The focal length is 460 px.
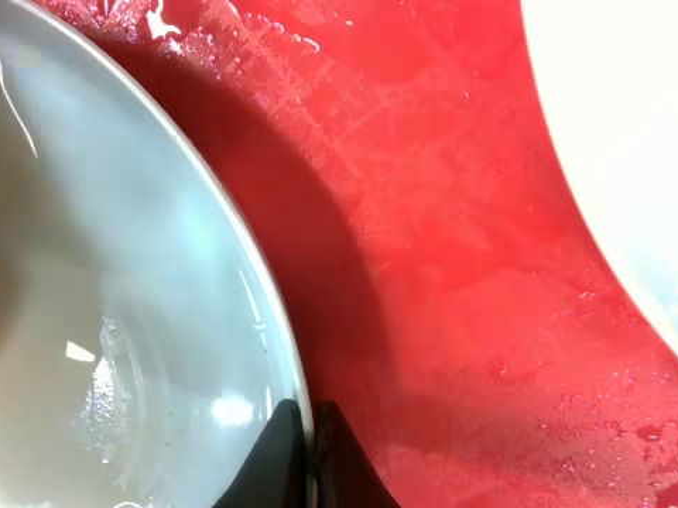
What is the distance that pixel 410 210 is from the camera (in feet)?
0.288

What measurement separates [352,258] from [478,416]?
0.041 m

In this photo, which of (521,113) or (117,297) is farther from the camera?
(117,297)

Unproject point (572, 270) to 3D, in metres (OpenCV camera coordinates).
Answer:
(0.042, 0.003, 0.085)

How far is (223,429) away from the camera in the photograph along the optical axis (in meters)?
0.103

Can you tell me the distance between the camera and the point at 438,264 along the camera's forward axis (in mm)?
89

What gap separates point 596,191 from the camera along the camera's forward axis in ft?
0.242

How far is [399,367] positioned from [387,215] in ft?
0.104

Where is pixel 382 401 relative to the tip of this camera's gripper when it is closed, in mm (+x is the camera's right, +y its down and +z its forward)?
(16, -3, 3)

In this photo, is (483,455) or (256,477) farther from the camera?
(483,455)

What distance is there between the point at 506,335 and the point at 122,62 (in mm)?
95

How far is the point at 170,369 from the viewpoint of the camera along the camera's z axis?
102 millimetres

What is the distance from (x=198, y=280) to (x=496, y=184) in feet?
0.203

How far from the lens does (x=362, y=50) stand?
83 mm

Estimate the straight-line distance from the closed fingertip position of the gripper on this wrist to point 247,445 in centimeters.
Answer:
1.8

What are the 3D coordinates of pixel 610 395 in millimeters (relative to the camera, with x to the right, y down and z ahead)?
(50, 26, 88)

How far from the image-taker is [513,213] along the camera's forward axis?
0.085 m

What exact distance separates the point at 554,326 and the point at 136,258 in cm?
8.6

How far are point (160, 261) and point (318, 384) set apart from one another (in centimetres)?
4.3

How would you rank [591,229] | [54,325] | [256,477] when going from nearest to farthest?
[256,477] < [591,229] < [54,325]

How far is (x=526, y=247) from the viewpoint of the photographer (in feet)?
0.280

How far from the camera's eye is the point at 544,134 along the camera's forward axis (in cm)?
8.1

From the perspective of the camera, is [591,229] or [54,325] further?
[54,325]

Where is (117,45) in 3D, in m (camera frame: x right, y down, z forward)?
(-0.046, -0.044, 0.092)

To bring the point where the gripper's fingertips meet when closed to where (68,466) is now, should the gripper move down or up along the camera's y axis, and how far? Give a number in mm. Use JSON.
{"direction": "down", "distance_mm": 21}

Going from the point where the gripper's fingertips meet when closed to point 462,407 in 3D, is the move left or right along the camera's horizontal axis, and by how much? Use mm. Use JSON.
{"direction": "right", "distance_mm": 32}

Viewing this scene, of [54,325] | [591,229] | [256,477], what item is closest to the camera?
[256,477]
